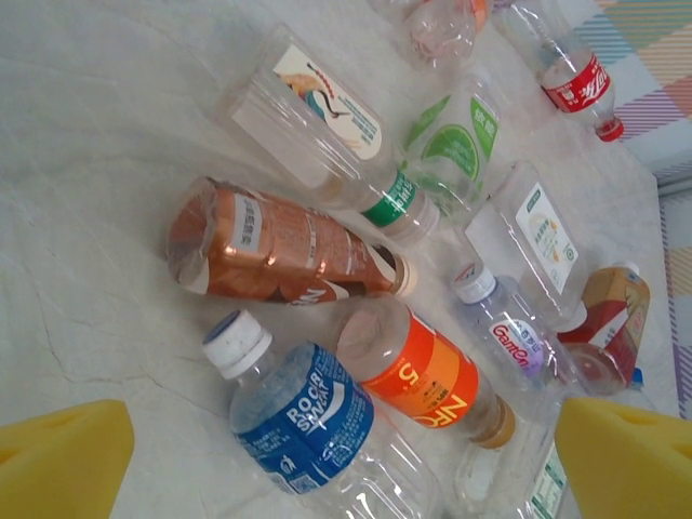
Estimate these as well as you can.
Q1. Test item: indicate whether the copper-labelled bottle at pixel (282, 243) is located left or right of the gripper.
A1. left

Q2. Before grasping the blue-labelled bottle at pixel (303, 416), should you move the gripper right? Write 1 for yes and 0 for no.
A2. 0

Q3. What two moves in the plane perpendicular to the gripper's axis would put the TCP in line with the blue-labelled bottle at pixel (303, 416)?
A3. left 18 millimeters, down 80 millimeters

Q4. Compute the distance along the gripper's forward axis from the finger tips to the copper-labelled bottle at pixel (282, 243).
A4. 122 millimeters

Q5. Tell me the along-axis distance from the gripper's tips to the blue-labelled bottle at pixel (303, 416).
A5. 78 millimeters

